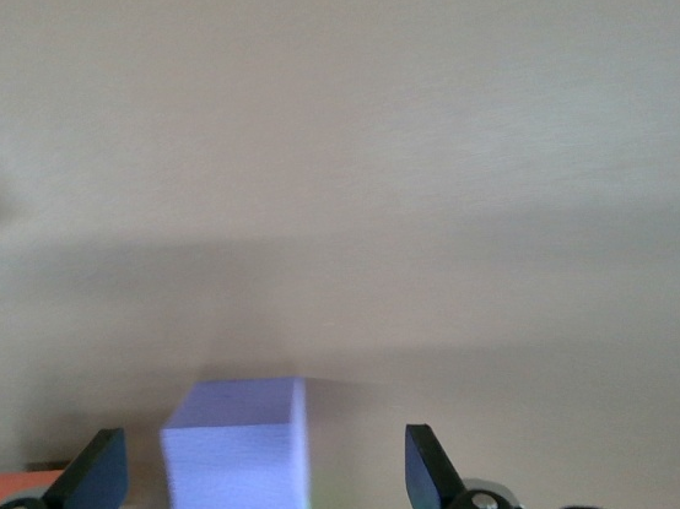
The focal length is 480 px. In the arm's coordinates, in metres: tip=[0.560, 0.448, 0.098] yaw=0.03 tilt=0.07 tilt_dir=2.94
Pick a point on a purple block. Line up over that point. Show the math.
Purple block: pixel (236, 438)
Going straight down, the gripper lands at: (287, 352)
Gap right in the image ≈ -0.019 m
Gap up in the image ≈ -0.021 m
Image right, in the arm's axes = (cos(yaw), sin(yaw)) = (cos(0.03), sin(0.03)) = (1.000, 0.030)
Image up, in the arm's axes = (-sin(yaw), cos(yaw)) = (-0.030, 1.000)
Move = gap right × image right + gap up × image up = -0.019 × (1.000, 0.030) + (-0.021) × (-0.030, 1.000) = (-0.018, -0.022) m
Target = tip + move = (0.560, 0.448) + (-0.018, -0.022) = (0.542, 0.426) m
Length of the move = √((-0.018)² + (-0.022)²) = 0.028 m
Lined up already (within 0.02 m)? 0.028 ≥ 0.02, so no
